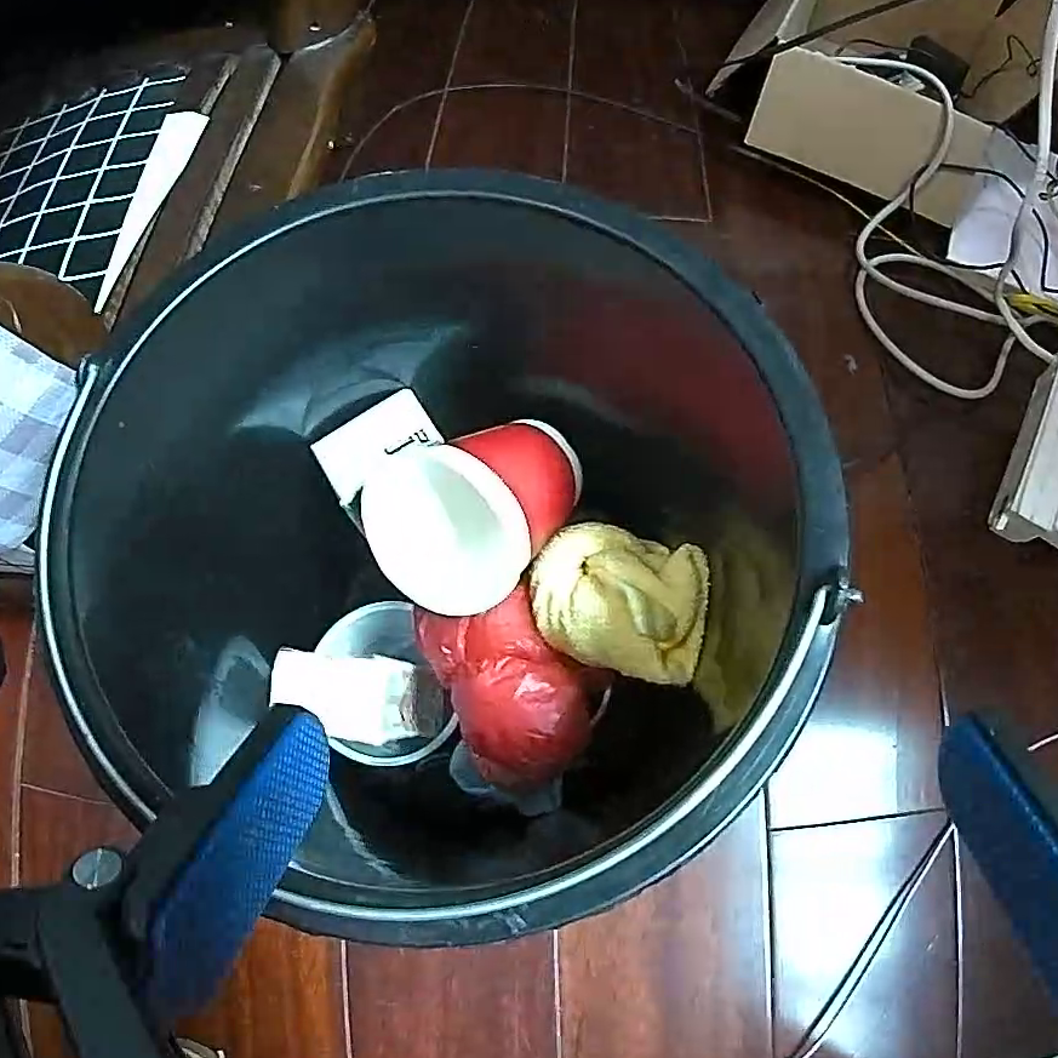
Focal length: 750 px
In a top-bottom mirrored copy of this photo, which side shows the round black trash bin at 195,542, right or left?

left

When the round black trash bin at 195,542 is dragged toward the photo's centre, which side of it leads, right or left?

right

